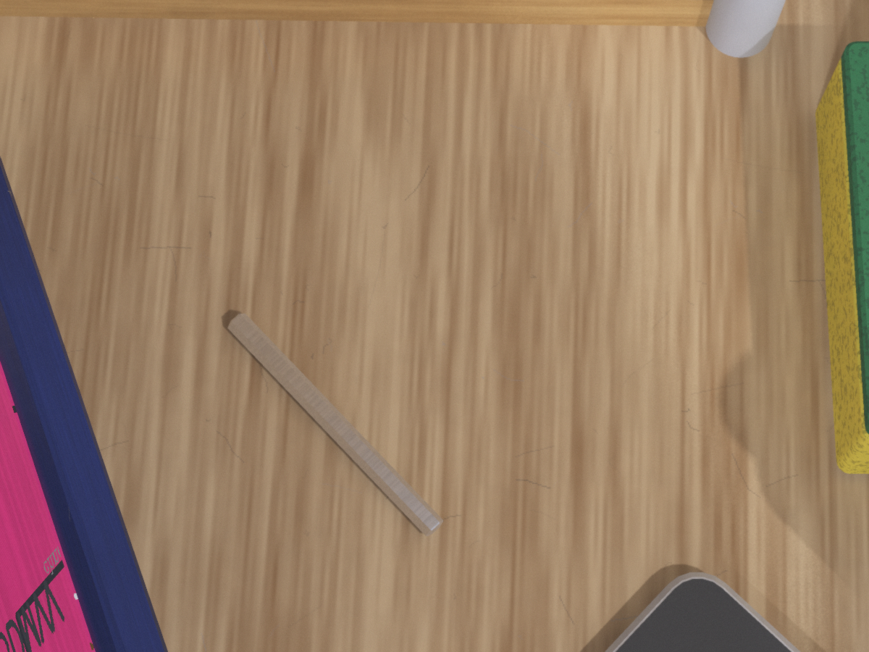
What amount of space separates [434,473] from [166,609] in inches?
3.01

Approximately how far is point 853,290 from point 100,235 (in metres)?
0.20

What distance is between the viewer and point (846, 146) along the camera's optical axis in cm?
52.4

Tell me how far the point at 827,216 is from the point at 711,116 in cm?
4.4

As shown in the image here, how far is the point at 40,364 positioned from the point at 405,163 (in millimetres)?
241

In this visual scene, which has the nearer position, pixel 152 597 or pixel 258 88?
pixel 152 597

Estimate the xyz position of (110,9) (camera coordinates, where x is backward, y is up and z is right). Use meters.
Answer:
(-0.563, 0.087, -0.089)

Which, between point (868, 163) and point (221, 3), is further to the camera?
point (221, 3)

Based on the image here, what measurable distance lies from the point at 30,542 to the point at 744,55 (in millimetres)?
299

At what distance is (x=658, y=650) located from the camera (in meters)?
0.51

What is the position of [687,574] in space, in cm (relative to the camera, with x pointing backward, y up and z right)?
(-51.5, -6.2, 6.4)

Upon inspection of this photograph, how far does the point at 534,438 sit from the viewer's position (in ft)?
1.75

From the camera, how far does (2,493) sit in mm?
341

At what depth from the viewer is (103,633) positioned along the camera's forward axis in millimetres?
316

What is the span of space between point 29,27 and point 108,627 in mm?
290

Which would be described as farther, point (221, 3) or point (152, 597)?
point (221, 3)

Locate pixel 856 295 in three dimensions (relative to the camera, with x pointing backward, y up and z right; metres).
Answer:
(-0.508, 0.008, 0.105)

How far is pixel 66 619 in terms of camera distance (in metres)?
0.33

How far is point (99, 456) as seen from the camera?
0.33 m

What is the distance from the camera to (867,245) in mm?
507

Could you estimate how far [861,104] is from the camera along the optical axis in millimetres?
519
